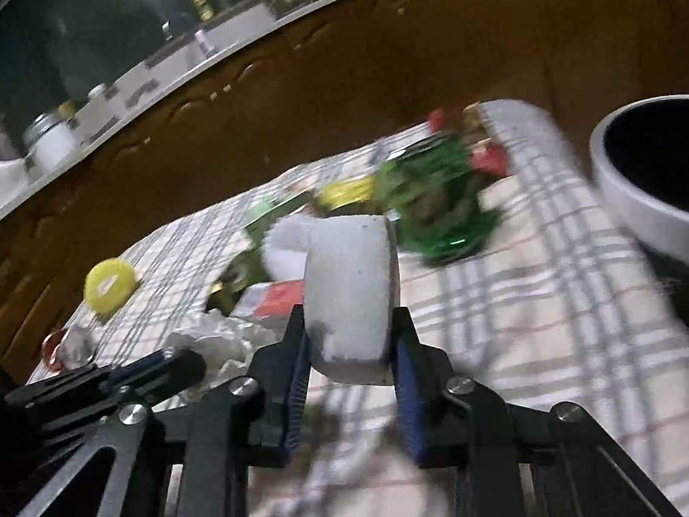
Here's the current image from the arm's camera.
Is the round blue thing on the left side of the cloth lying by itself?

The round thing on the left is yellow, not blue, and it's sitting a bit apart from the main clutter.

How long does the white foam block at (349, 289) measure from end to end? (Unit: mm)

55

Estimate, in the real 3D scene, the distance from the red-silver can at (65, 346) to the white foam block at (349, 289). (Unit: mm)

441

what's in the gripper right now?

It's holding a whitish block with rounded edges between its two jaws.

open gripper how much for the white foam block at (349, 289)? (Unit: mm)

28

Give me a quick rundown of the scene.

A black two-jaw gripper is over a surface covered in pale plaid cloth, with a whitish block between its jaws. Behind it is a clutter of crumpled plastic and packets in green, yellow, red and white, plus a round yellow item off to the left. A brown wooden panel runs across the back, and a dark-inside container with a white rim sits at the right edge.

